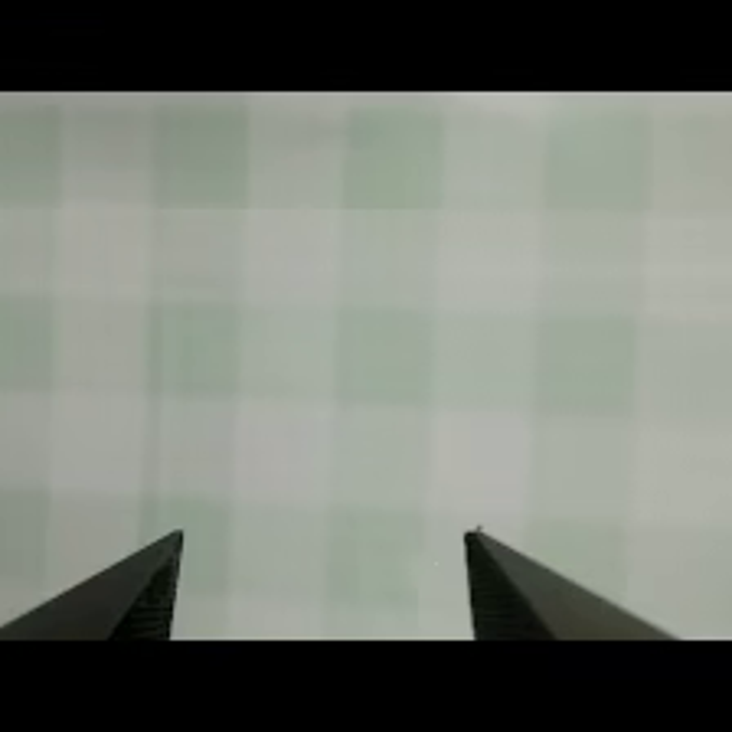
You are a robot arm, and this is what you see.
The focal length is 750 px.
**Question:** For this image, determine the depth of point (174, 442).
**Answer:** 32.4cm

**Question:** Distance of point (299, 125) from the lens?
**Answer:** 31.2cm

**Question:** What's the range from the camera to point (135, 563)?
**Answer:** 16.8cm

